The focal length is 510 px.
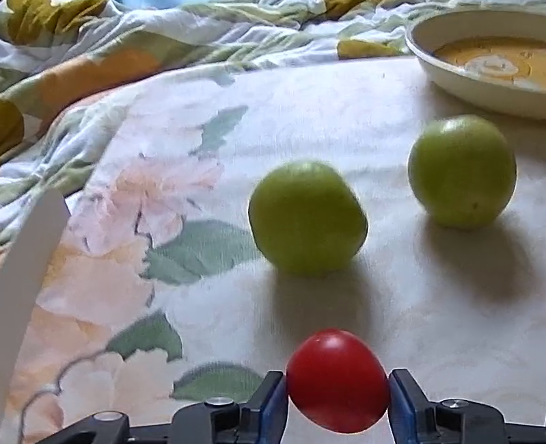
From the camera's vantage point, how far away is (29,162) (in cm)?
79.3

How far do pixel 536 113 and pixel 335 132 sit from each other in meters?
0.131

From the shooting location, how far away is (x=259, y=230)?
21.1cm

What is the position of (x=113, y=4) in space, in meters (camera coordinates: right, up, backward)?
(-0.346, 0.462, -0.980)

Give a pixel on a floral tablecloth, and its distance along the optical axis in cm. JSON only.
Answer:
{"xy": [407, 283], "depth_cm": 21.4}

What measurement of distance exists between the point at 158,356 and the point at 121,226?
0.099 m

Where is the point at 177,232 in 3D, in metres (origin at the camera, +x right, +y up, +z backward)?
(-0.051, -0.005, -0.268)

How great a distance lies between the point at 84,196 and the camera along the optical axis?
0.300 metres

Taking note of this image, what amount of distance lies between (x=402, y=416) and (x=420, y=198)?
134 mm

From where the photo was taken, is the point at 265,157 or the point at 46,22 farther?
the point at 46,22

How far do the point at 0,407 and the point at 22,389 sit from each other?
0.045 ft

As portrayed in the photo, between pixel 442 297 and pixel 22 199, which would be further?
pixel 22 199

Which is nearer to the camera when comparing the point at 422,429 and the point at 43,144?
the point at 422,429

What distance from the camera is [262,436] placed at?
10.4 cm

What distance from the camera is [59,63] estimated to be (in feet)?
3.059

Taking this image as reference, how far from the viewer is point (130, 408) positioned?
188 millimetres

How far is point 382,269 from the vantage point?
0.224 meters

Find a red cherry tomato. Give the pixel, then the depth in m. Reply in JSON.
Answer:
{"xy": [337, 380], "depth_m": 0.134}

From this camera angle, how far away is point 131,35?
877mm
